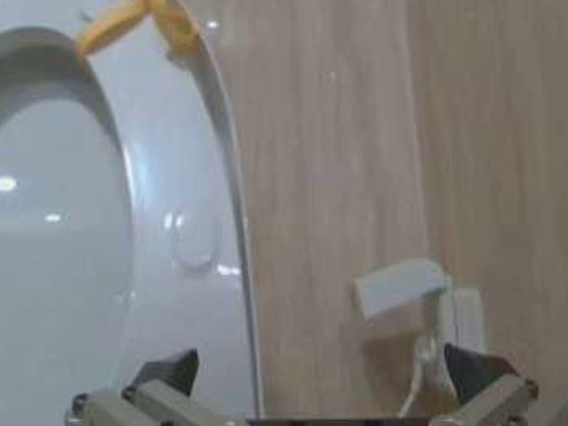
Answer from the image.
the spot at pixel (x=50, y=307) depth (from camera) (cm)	45.0
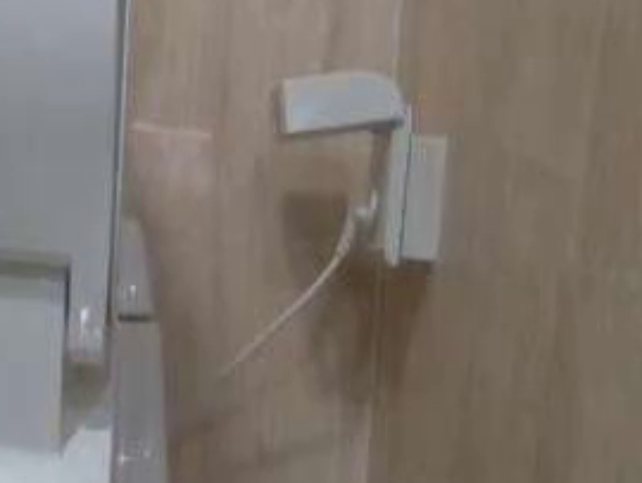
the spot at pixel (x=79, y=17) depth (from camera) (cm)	43.1
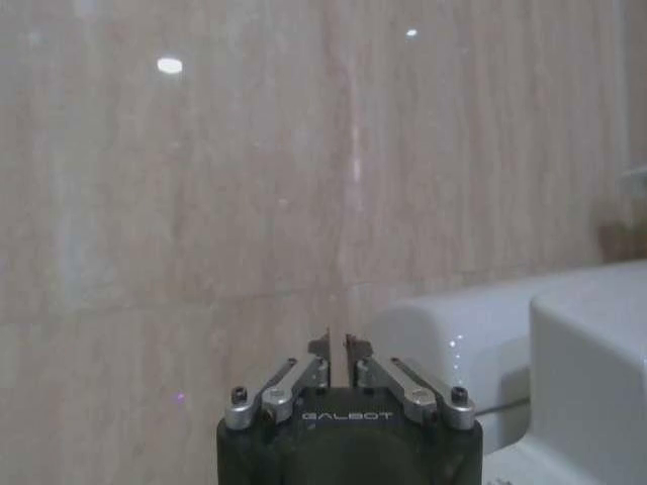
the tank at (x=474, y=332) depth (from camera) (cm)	28.8
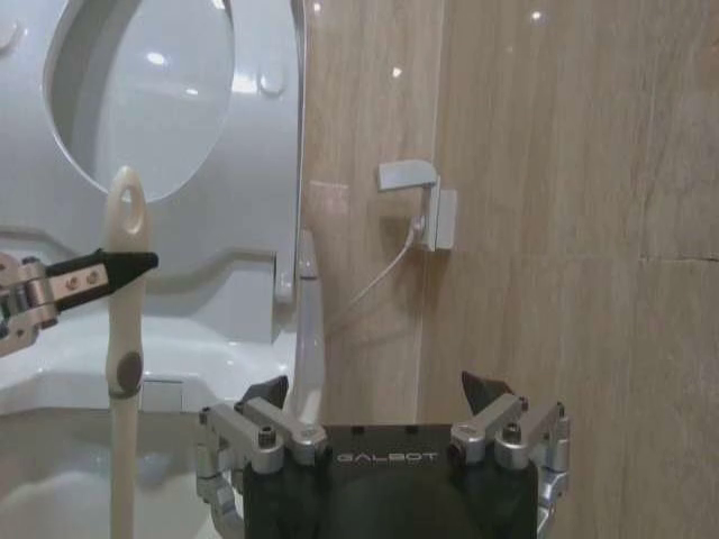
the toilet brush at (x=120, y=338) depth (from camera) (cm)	25.2
